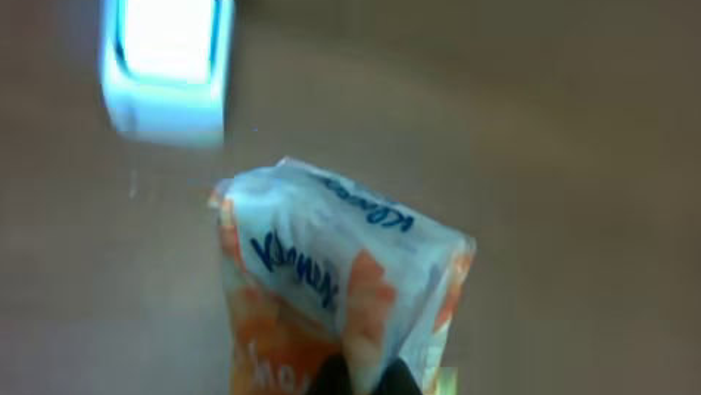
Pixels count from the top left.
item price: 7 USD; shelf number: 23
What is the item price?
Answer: 7 USD
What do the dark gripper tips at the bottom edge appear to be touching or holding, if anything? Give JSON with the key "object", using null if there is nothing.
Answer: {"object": "tissue pack"}
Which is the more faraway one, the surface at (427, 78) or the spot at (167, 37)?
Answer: the surface at (427, 78)
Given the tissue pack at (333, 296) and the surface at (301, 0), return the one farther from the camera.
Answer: the surface at (301, 0)
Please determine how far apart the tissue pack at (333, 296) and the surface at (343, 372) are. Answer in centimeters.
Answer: 1.5 centimetres
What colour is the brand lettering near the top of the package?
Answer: Dark blue
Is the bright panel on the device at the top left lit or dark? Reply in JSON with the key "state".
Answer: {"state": "lit"}
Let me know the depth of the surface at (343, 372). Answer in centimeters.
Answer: 8.5 centimetres
